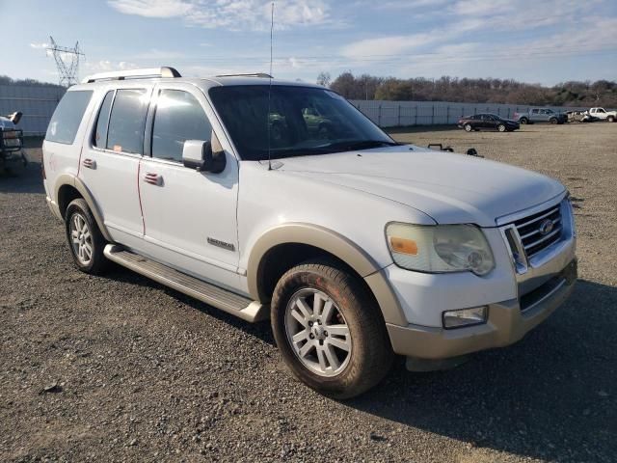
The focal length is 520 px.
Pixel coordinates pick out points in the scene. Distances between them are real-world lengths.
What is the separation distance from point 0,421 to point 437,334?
100 inches

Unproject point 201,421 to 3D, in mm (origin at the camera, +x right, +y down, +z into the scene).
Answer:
(-618, 1090, 3002)

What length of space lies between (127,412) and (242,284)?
3.49 ft

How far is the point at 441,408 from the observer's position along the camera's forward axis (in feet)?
10.2

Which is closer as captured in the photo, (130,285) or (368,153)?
(368,153)

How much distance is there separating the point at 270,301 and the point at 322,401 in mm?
753

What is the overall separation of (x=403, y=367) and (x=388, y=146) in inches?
71.7

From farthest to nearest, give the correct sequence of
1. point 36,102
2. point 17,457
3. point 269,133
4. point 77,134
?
1. point 36,102
2. point 77,134
3. point 269,133
4. point 17,457

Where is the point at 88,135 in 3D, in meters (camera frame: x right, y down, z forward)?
(-2.14, -0.93, 5.08)

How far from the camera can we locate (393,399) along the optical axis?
321 cm

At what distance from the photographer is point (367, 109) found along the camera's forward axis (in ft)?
143

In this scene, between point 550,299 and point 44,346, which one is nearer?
point 550,299

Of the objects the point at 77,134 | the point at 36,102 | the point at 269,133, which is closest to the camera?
the point at 269,133

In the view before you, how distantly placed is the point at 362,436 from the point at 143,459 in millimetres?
1166

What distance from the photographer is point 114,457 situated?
8.90ft

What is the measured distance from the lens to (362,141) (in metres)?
4.29

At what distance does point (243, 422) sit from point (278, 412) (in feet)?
0.72

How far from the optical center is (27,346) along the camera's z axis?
397 cm

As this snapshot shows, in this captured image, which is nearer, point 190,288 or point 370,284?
point 370,284

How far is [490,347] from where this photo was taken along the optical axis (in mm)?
2785

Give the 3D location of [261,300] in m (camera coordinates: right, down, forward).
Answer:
(-0.32, 0.47, 3.53)

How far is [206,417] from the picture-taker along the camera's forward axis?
3.04 metres

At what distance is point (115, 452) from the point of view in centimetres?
275
